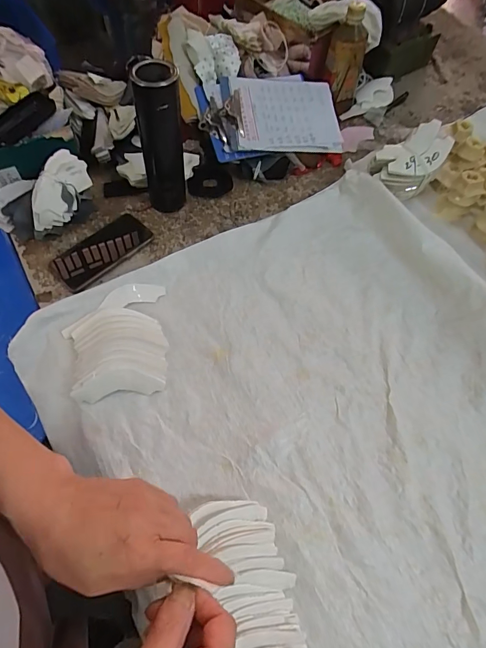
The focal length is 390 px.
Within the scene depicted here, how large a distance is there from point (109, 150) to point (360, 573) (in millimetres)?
731

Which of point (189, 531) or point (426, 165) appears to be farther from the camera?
point (426, 165)

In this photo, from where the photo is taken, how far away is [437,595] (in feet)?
1.447

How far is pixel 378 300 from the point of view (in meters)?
0.607

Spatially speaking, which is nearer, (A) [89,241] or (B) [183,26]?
(A) [89,241]

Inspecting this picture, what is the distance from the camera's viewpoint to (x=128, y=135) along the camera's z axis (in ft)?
2.315

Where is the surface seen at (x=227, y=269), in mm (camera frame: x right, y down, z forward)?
(-25, -86, 611)

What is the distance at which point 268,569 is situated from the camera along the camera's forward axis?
0.424 m

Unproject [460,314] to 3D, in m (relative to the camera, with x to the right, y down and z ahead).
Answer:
(0.312, -0.014, 0.581)

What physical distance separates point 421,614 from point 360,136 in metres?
0.784

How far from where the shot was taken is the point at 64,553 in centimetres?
24.4

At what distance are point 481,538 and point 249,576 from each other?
269 mm

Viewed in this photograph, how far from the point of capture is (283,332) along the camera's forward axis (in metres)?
0.576

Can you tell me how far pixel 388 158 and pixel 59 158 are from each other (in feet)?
1.780

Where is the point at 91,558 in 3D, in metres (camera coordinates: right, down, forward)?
(-0.095, 0.146, 0.242)

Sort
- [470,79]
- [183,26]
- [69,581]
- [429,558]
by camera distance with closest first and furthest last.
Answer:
1. [69,581]
2. [429,558]
3. [183,26]
4. [470,79]

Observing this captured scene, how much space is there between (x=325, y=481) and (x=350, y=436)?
0.067m

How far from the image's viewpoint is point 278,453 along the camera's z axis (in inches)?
19.51

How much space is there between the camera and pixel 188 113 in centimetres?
69.7

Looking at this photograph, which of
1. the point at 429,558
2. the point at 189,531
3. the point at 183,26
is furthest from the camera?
the point at 183,26

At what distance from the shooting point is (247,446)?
497mm

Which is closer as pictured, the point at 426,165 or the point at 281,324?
the point at 281,324

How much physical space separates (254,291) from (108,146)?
0.378 m
